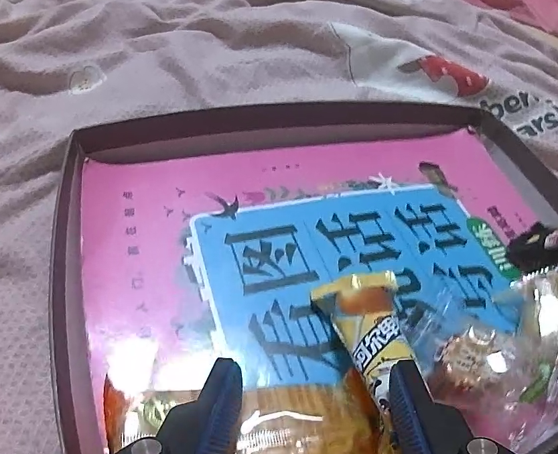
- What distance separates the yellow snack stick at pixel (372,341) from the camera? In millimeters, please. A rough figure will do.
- 140 mm
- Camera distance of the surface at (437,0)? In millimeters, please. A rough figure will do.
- 485 mm
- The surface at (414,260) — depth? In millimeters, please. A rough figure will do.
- 210 mm
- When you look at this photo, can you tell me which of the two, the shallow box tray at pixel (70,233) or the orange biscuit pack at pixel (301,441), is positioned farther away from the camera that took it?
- The shallow box tray
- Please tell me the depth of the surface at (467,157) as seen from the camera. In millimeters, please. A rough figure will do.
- 281 mm
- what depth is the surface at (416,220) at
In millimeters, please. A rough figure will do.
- 232 mm
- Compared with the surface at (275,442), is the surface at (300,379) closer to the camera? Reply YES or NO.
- NO
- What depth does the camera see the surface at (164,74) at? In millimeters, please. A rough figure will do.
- 301 mm
